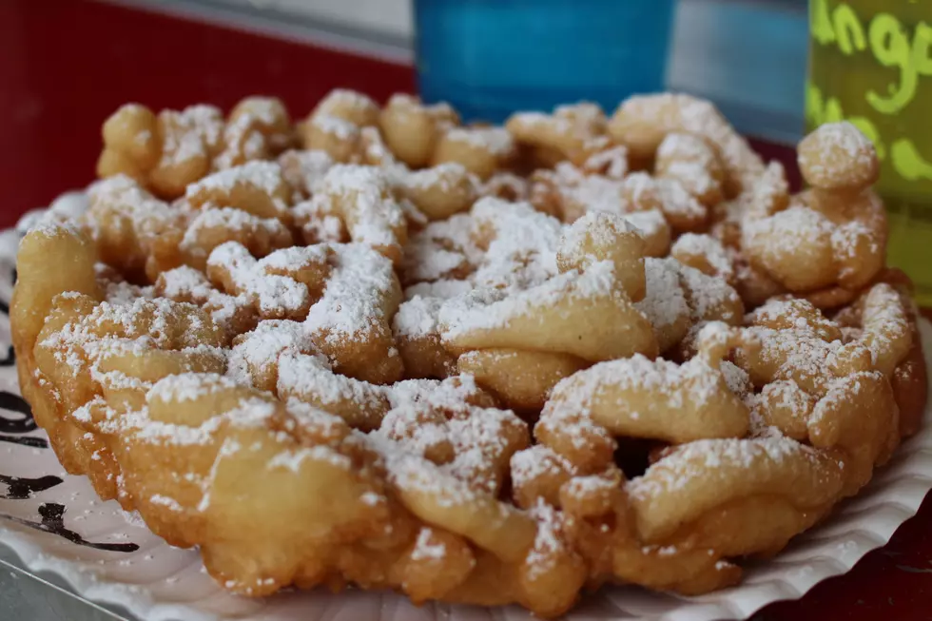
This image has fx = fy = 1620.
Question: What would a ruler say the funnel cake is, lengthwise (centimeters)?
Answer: 18cm.

